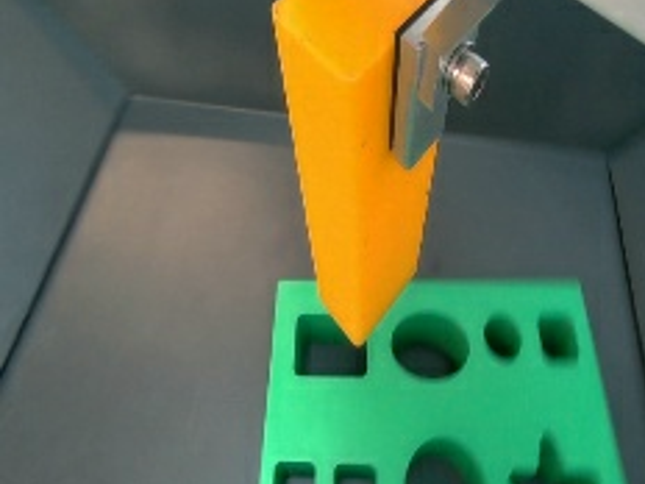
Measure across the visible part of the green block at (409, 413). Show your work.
Physical size: about 22.7 cm
Edges: (268, 413), (607, 413)
Apparent size = 607 - 268 = 339 px
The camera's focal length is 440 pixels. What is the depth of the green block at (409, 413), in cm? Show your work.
Distance = focal length * physical size / apparent size = 440 * 22.7 / 339 = 29.5 cm
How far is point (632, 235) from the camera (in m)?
0.383
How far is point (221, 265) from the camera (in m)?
0.397
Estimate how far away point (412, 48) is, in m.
0.105
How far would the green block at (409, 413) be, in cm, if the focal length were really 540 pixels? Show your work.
Distance = focal length * physical size / apparent size = 540 * 22.7 / 339 = 36.2 cm
